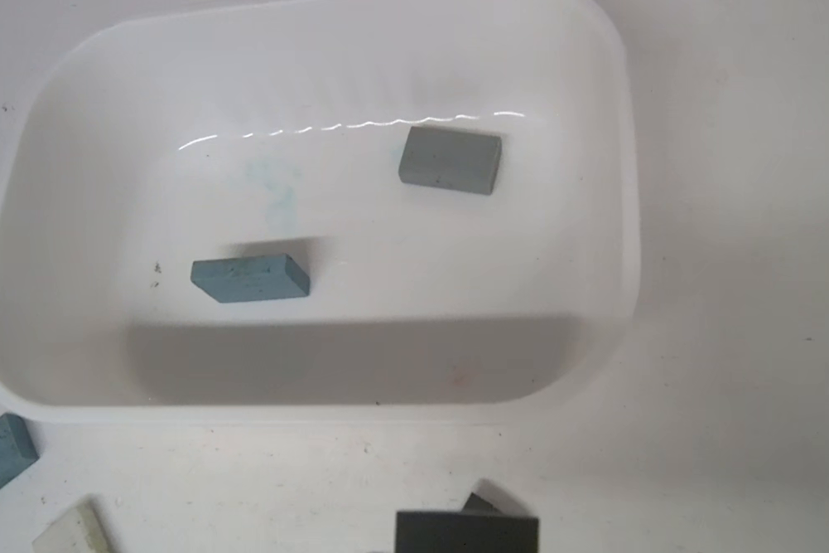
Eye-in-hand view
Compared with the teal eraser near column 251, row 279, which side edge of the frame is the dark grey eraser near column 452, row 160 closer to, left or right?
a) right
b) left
a)
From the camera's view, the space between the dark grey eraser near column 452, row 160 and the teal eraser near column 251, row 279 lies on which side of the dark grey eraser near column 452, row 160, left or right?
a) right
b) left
b)
